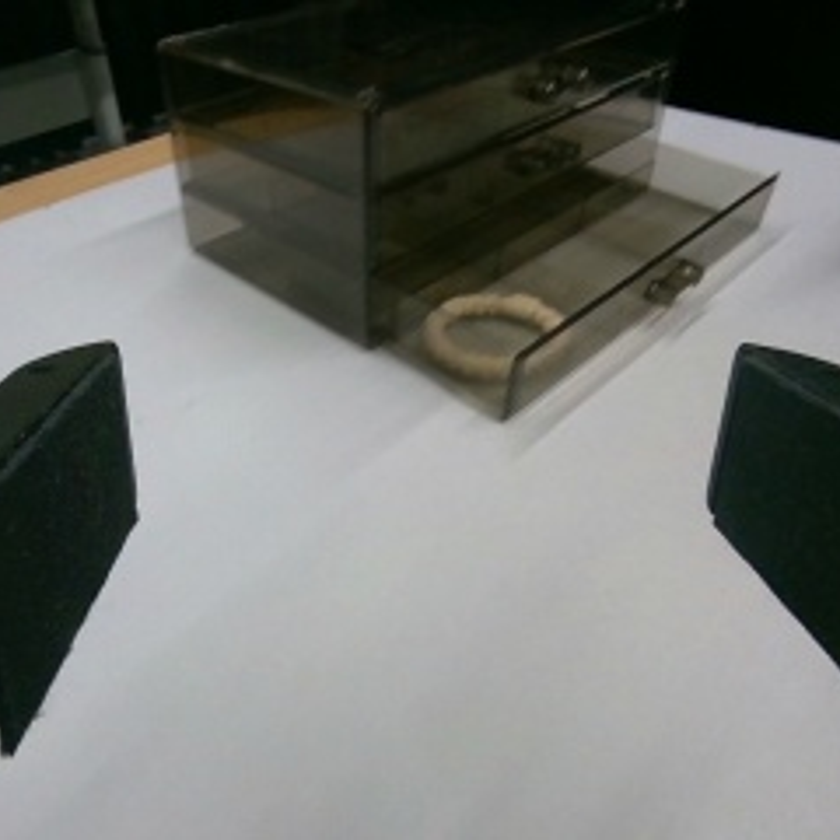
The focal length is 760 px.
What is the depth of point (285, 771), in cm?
19.1
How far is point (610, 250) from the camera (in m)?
0.392
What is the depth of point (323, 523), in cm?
25.6
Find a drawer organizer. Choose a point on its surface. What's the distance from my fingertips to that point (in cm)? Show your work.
Where the fingertips would meet: pixel (401, 387), depth: about 10.8 cm
Drawer organizer: pixel (435, 187), depth: about 30.8 cm
Ahead = object depth - fingertip depth = 30.8 - 10.8 = 20.0 cm
Right of the fingertips: about 2.3 cm
Down from the fingertips: about -9.0 cm
Straight-line distance = sqrt(ahead^2 + right^2 + down^2) = sqrt(20.0^2 + 2.3^2 + (-9.0)^2) = 22.1 cm
